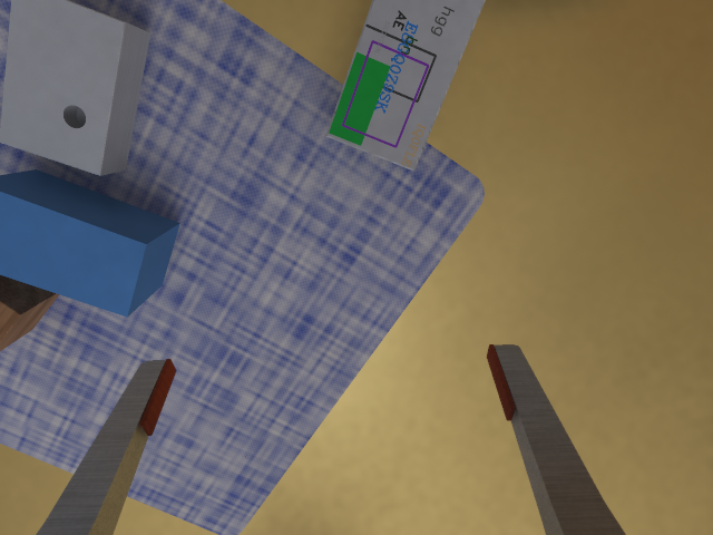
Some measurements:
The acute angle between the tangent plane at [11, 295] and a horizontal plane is 90 deg.
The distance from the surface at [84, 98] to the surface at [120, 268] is 0.080 m.
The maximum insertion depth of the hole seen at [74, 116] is 0.010 m.
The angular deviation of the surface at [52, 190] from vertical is 0 deg.
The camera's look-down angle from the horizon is 71 deg.
